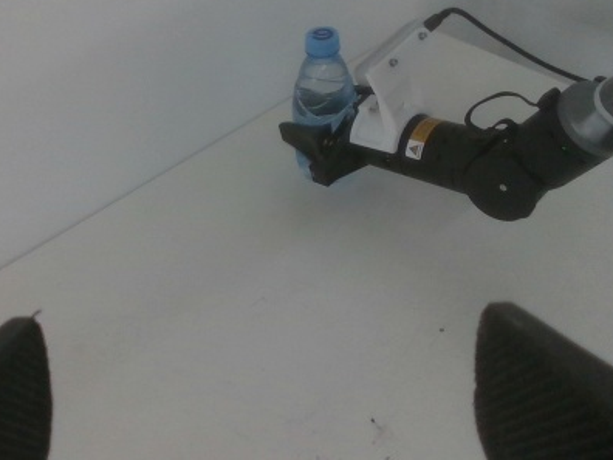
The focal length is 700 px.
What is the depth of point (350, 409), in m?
0.55
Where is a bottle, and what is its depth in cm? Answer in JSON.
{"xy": [324, 96], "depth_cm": 64.3}
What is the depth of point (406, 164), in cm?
61.8
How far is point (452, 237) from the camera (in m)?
0.66
